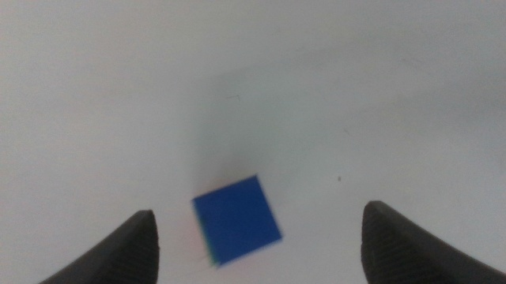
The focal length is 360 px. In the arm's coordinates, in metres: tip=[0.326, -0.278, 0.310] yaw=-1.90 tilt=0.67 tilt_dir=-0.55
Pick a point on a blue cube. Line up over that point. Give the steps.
Blue cube: pixel (236, 218)
Spot straight below the gripper: (226, 243)
Gap right in the image ≈ 0.008 m
Gap up in the image ≈ 0.017 m
Image right, in the arm's axes = (cos(yaw), sin(yaw)) = (cos(-1.90), sin(-1.90)) = (-0.323, -0.946)
Image up, in the arm's axes = (-sin(yaw), cos(yaw)) = (0.946, -0.323)
Move = gap right × image right + gap up × image up = 0.008 × (-0.323, -0.946) + 0.017 × (0.946, -0.323) = (0.013, -0.013) m
Goal = tip + move = (0.326, -0.278) + (0.013, -0.013) = (0.339, -0.291) m
Length of the move = √(0.013² + (-0.013)²) = 0.018 m
Lined up before moving (within 0.02 m)? 0.018 < 0.02, so yes
